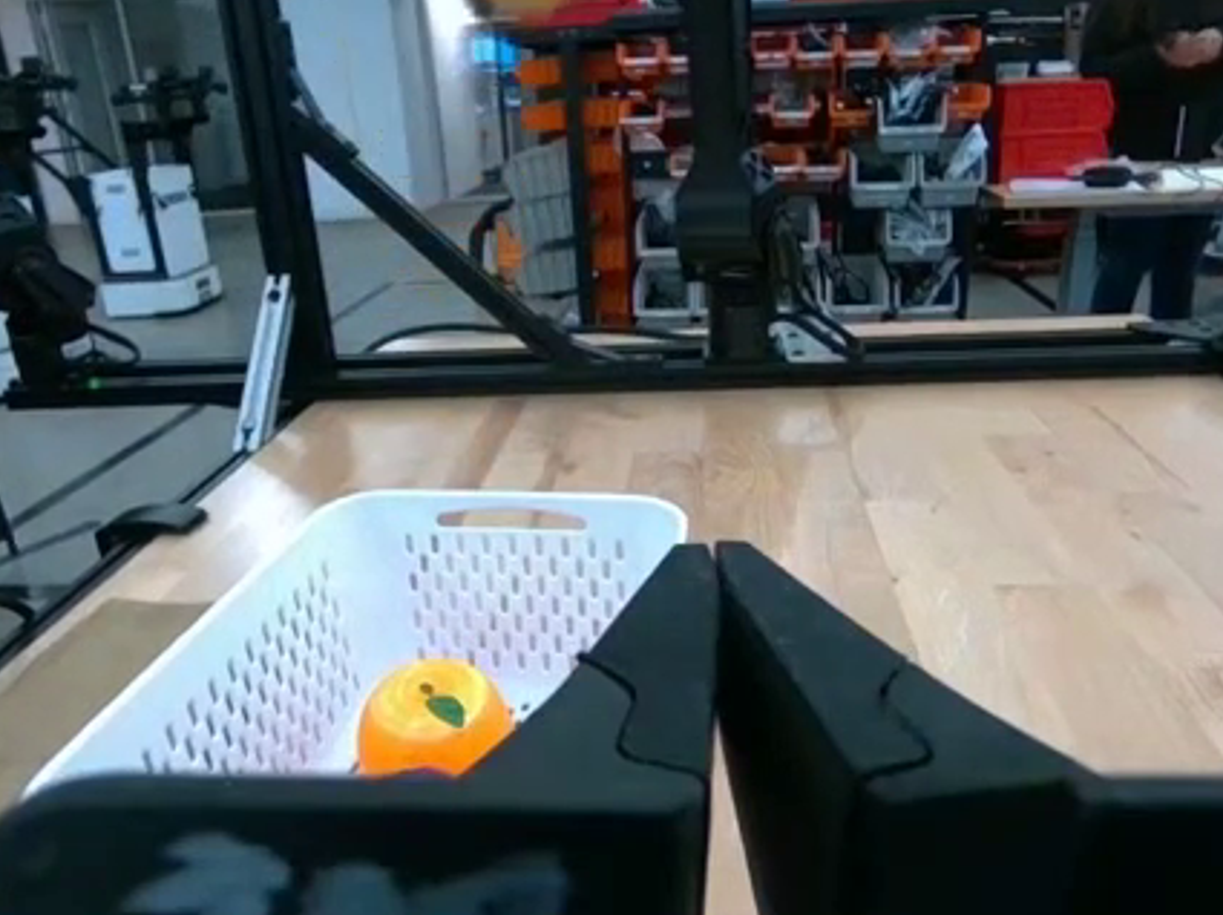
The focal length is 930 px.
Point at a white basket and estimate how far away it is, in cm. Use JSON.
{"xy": [392, 588], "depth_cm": 38.6}
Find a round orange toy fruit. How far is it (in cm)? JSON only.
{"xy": [435, 723], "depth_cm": 29.9}
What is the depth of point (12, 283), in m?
0.725
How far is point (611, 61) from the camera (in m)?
2.342
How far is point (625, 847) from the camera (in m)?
0.033
